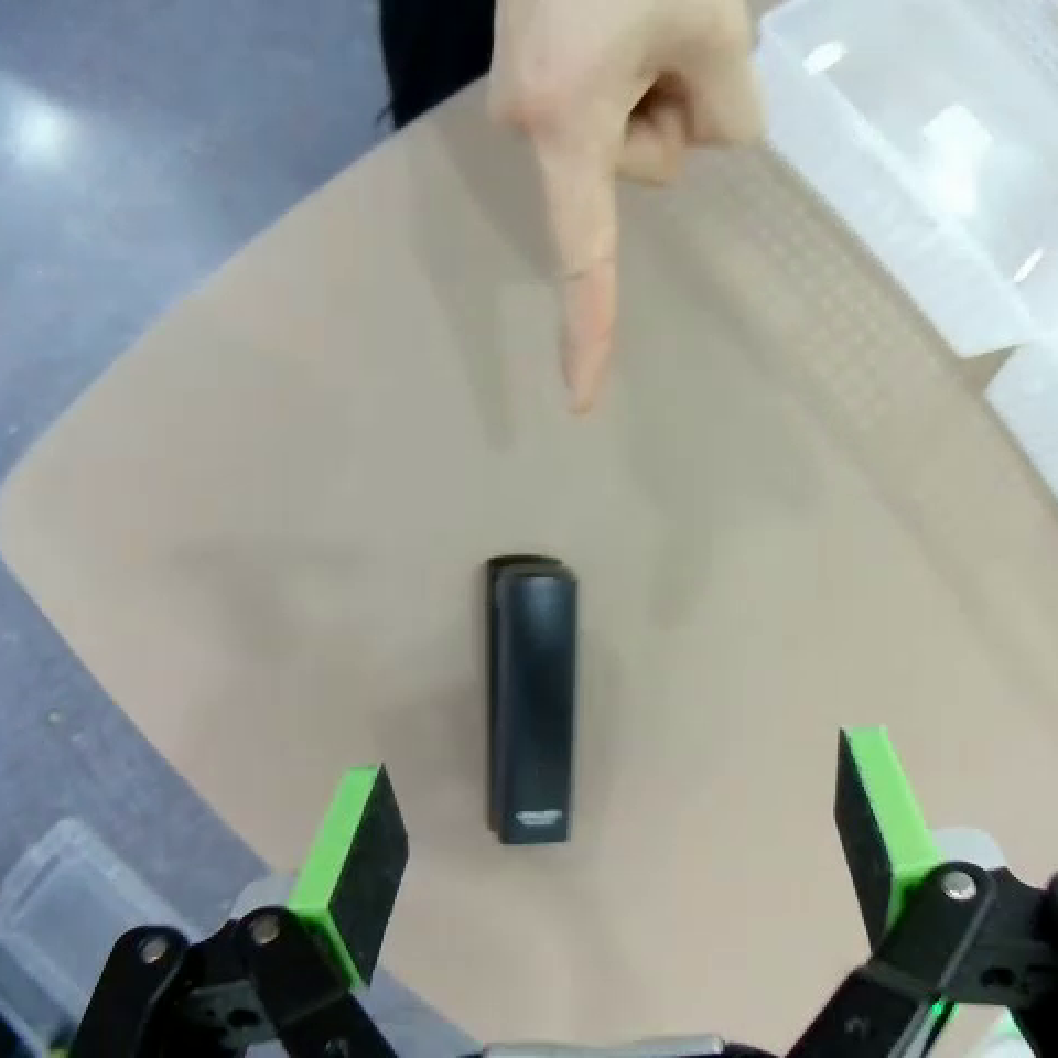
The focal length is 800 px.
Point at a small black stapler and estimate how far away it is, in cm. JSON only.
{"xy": [532, 697], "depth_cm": 29.2}
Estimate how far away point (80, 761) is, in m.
1.120
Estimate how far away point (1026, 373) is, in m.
0.352
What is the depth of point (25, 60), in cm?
120.0
